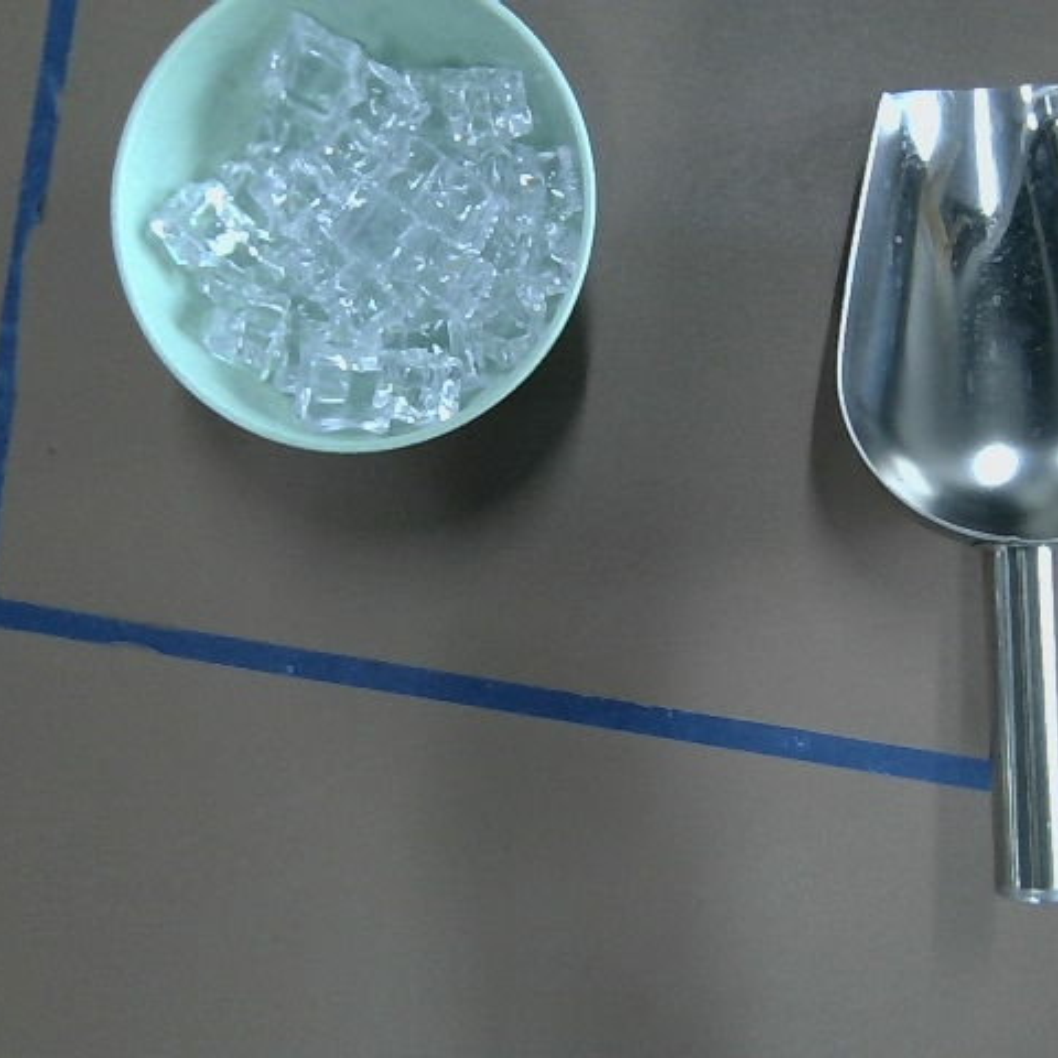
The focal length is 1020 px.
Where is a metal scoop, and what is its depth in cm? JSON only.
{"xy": [1015, 331], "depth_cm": 30.1}
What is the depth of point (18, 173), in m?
0.344
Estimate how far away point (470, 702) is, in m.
0.336
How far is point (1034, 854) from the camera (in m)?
0.271
